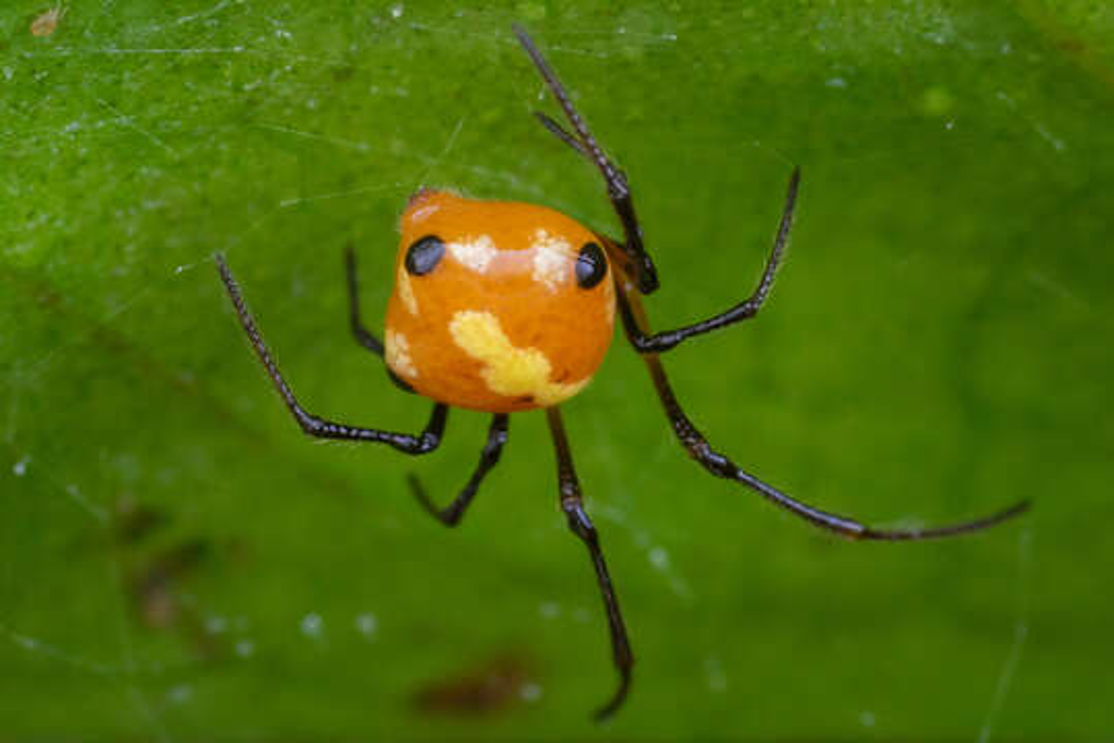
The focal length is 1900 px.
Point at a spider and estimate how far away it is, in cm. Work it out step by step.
Pixel: (539, 341)
Edges: (217, 261), (985, 527)
Size in the image = √((985 - 217)² + (527 - 261)²) = 813 px
True size ≈ 1.4 cm
Distance = focal length × true size / size in the image = 1900 × 1.4 / 813 = 3.3 cm
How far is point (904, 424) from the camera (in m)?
0.039
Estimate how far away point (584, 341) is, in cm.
3.5
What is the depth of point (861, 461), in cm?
4.0
